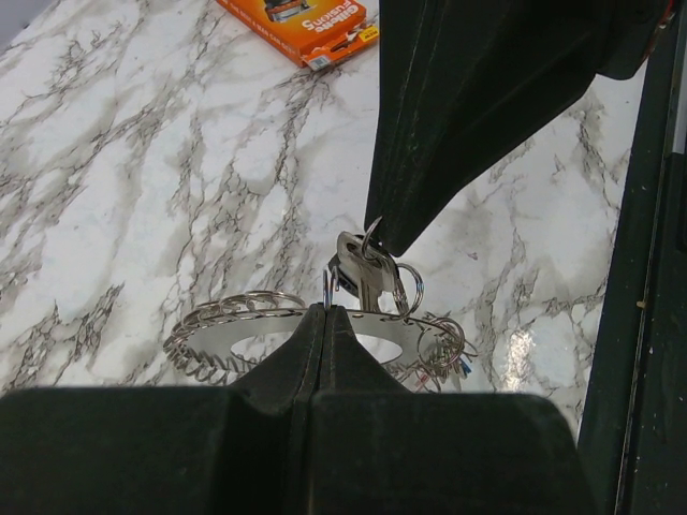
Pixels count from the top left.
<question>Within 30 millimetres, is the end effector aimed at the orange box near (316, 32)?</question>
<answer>No.</answer>
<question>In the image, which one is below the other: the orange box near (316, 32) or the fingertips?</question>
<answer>The fingertips appear below the orange box near (316, 32) in the image.</answer>
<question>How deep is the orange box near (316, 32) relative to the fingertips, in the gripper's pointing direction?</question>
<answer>16.1 inches or so.</answer>
